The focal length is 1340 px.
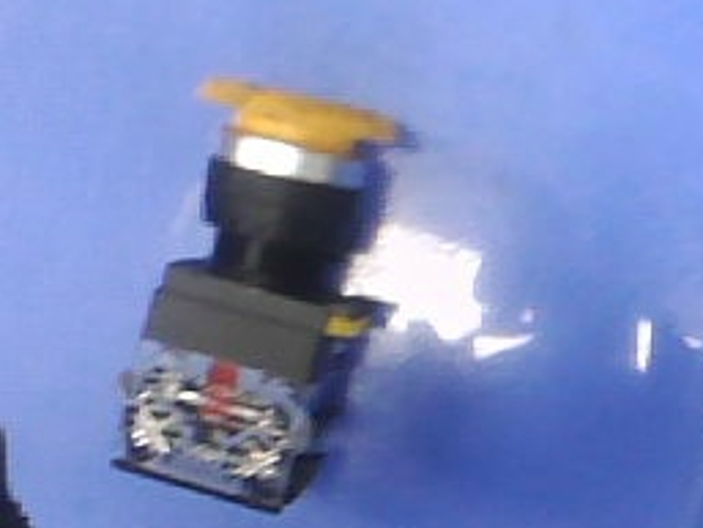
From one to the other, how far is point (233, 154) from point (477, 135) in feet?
0.18

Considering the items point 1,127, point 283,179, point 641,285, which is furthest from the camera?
point 1,127

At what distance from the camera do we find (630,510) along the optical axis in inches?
10.33

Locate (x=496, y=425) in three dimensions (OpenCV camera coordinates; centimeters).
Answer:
(2.9, 3.2, 26.8)

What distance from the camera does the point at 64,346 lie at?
0.28 meters

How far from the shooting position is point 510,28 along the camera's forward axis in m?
0.27

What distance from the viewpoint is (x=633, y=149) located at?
26.6 centimetres

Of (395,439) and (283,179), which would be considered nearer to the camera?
(283,179)

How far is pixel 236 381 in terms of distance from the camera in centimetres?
24.3

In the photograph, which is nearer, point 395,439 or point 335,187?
point 335,187

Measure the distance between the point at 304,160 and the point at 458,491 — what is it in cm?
7.5

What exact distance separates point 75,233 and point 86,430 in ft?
0.13

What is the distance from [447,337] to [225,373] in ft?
0.16

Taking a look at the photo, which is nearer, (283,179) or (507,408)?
(283,179)

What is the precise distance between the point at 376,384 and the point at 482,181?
0.152 ft

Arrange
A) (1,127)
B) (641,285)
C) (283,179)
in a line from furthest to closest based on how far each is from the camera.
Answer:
(1,127)
(641,285)
(283,179)

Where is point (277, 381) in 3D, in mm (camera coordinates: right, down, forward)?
(-13, 21, 241)

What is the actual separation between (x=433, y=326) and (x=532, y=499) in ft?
0.13

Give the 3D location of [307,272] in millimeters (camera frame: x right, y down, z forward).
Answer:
(-8, 1, 250)

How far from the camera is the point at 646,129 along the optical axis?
0.871 ft

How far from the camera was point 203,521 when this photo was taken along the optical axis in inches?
10.89

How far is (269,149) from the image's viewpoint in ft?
0.80

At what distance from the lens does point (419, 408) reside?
0.27 metres
